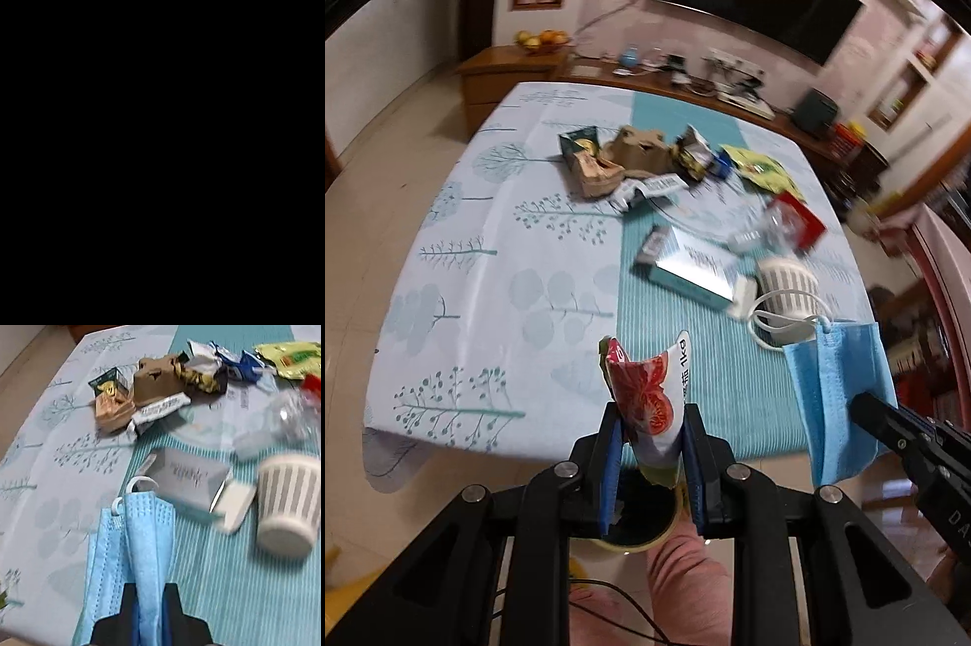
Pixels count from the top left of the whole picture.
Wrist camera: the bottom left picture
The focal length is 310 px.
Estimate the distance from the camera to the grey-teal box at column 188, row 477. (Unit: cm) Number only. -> 31.4
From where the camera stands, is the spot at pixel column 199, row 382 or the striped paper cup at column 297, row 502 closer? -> striped paper cup at column 297, row 502
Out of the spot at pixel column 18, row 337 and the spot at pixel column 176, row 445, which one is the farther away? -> spot at pixel column 18, row 337
